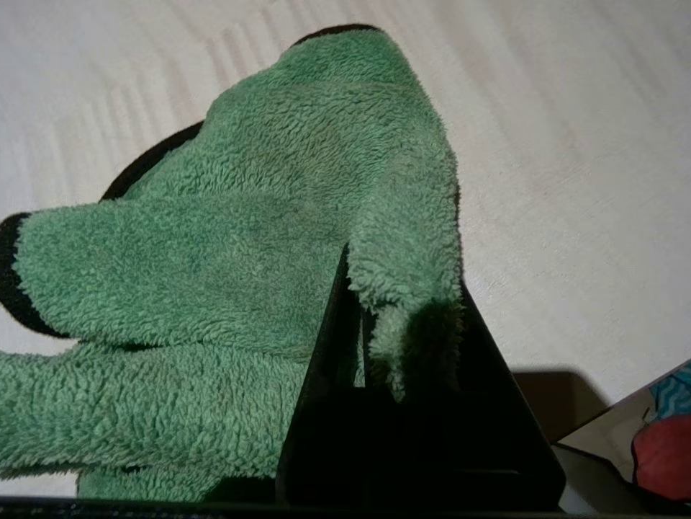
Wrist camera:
* **depth order the pale wooden tabletop at <608, 180> vs the point at <173, 309> - farther:** The pale wooden tabletop at <608, 180>
* **extra depth of the point at <16, 37> over the point at <565, 68>:** 39mm
* **the green fluffy cloth at <234, 246> distance from lens:** 136mm
